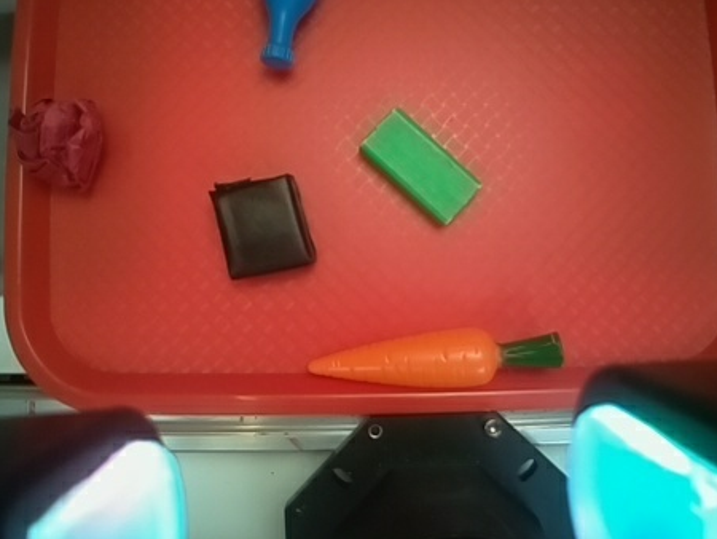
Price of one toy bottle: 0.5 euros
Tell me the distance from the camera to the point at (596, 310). 27.3 cm
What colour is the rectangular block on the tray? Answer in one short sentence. The rectangular block is green.
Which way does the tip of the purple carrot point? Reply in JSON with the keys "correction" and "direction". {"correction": "The carrot is orange, not purple.", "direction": "left"}
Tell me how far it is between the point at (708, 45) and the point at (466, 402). 24.2 cm
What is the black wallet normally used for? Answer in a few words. Holding money and cards
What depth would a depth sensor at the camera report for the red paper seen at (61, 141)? 26.0 cm
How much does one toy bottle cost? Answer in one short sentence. One toy bottle costs 0.5 euros.
